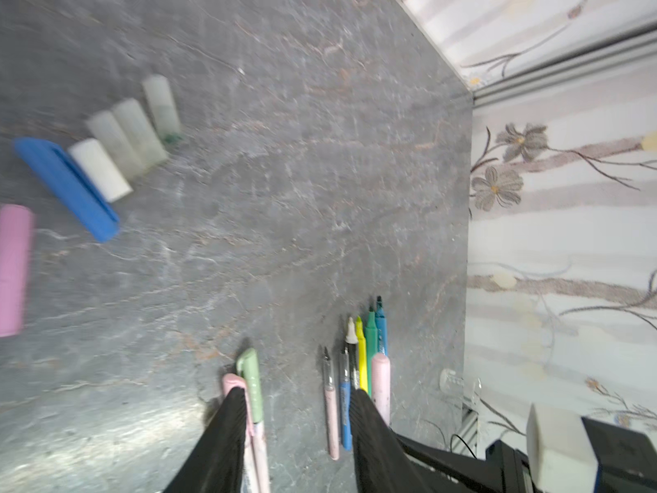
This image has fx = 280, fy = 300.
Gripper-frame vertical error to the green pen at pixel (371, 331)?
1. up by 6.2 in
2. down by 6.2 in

2. down by 6.2 in

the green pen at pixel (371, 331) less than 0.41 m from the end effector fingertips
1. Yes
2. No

1. Yes

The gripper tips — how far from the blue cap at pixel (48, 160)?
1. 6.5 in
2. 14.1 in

1. 6.5 in

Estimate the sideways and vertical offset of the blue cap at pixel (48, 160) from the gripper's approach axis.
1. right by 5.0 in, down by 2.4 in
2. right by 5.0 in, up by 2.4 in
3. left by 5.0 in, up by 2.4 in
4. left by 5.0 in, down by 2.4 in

3. left by 5.0 in, up by 2.4 in

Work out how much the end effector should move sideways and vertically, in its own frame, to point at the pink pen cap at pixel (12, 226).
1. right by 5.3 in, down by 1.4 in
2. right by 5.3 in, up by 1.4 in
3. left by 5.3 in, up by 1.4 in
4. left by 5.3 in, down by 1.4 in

3. left by 5.3 in, up by 1.4 in

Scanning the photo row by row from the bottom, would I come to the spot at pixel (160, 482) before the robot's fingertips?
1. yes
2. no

1. yes

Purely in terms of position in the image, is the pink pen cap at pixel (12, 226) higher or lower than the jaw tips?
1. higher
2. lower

1. higher

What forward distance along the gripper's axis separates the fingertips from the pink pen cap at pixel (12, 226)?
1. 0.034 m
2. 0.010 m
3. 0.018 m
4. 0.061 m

4. 0.061 m

